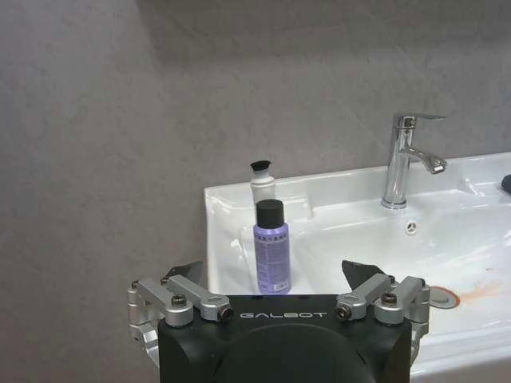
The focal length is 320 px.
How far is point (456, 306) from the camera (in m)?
0.554
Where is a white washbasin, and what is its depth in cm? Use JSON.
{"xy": [458, 246], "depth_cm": 63.8}
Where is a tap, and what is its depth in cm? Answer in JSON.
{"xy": [403, 152], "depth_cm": 60.9}
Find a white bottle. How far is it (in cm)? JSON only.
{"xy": [263, 183], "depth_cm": 48.4}
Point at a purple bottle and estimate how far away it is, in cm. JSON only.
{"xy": [270, 230], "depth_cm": 38.0}
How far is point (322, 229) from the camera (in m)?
0.606
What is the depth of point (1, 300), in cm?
66.7
